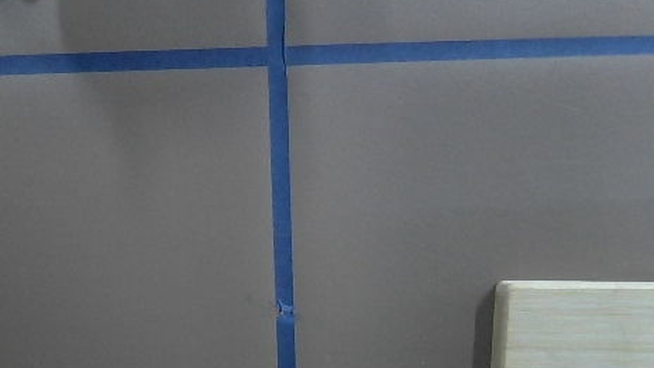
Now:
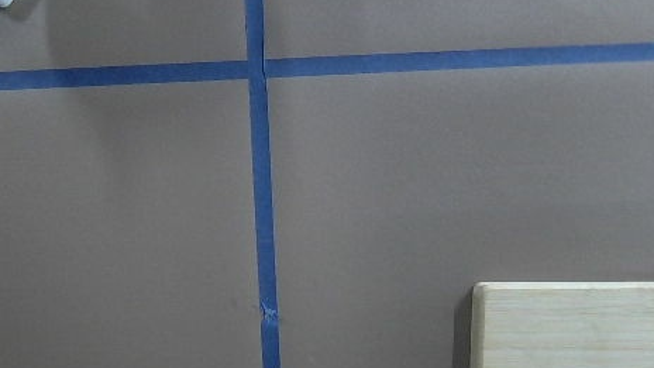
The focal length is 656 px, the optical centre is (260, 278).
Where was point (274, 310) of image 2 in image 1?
[290, 307]
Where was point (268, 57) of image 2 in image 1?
[289, 44]
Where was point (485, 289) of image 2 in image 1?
[509, 288]
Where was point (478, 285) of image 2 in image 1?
[501, 284]
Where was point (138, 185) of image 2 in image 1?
[152, 175]
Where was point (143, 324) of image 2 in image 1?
[155, 320]
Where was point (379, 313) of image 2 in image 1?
[399, 311]
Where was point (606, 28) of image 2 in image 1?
[639, 19]
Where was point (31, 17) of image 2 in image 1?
out of view
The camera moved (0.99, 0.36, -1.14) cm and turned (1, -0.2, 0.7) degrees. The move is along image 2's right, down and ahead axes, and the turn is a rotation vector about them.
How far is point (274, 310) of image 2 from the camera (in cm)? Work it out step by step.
In image 1: (290, 307)
Lens distortion: small
Corrected for the turn = (290, 307) rotated by (-1, 0.2, -0.7) degrees = (293, 318)
Shift in x = 293 - 274 = 19 px
Pixels from centre = 293 - 260 = 33 px
Depth = (focal length * move right - pixels from centre * move ahead) / shift = (656 * 0.99 - 33 * (-1.14)) / 19 = (649.44 - (-37.62)) / 19 = 687.06 / 19 = 36.2 cm
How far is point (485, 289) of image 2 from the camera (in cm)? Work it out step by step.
In image 1: (509, 288)
Lens distortion: small
Corrected for the turn = (509, 288) rotated by (-1, 0.2, -0.7) degrees = (512, 296)
Shift in x = 512 - 485 = 27 px
Pixels from centre = 512 - 260 = 252 px
Depth = (focal length * move right - pixels from centre * move ahead) / shift = (656 * 0.99 - 252 * (-1.14)) / 27 = (649.44 - (-287.28)) / 27 = 936.72 / 27 = 34.7 cm
